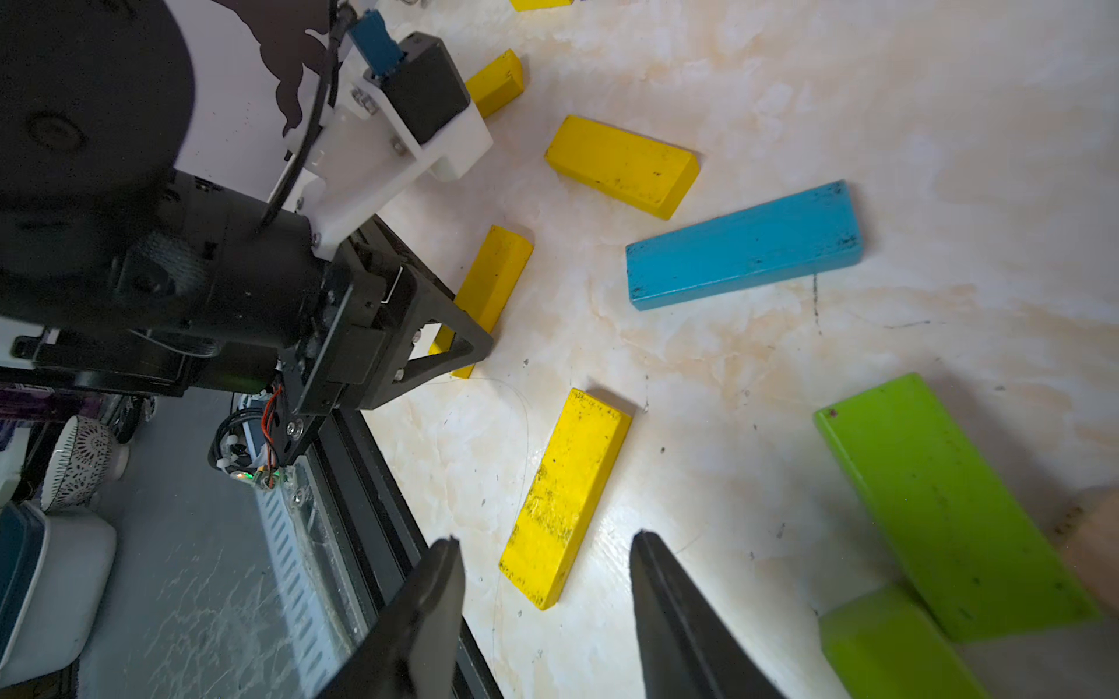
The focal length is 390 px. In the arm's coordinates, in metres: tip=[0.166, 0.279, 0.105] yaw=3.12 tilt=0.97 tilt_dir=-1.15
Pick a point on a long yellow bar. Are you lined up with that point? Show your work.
Long yellow bar: at (566, 497)
Going straight down, the gripper lands at: (663, 534)
Error right in the image ≈ -0.039 m
Error up in the image ≈ 0.013 m
Image right, in the arm's axes = (cos(yaw), sin(yaw)) = (cos(3.12), sin(3.12)) = (-1.000, 0.022)
Image up, in the arm's axes = (-sin(yaw), cos(yaw)) = (-0.022, -1.000)
Move = error right × image right + error up × image up = -0.039 × (-1.000, 0.022) + 0.013 × (-0.022, -1.000) = (0.039, -0.014) m
Goal = tip + move = (0.166, 0.279) + (0.039, -0.014) = (0.205, 0.265) m
Distance to move = √(0.039² + (-0.014)²) = 0.041 m
Lined up (within 0.02 m)? 0.041 ≥ 0.02, so no
